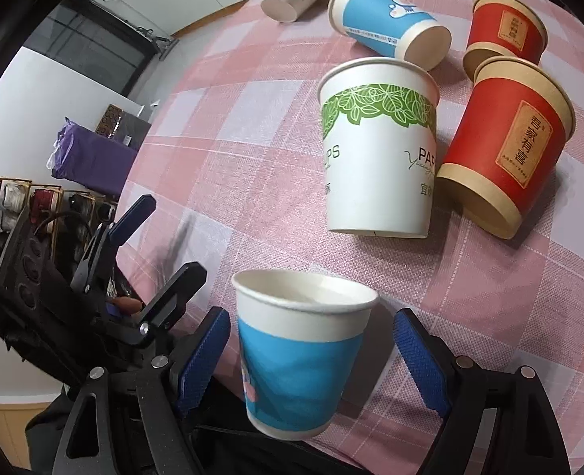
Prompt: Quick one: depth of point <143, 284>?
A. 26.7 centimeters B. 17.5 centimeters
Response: A.

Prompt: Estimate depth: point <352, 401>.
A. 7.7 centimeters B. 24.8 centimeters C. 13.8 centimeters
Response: C.

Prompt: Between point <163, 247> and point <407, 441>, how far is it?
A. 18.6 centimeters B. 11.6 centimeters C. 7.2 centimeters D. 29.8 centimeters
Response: D.

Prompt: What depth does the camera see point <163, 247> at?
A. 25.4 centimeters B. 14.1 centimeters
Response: A.

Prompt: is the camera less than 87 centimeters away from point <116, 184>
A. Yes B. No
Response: B.

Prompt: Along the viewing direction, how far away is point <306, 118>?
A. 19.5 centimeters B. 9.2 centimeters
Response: A.

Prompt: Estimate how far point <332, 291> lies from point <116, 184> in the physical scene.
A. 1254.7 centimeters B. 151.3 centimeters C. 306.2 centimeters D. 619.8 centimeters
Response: B.

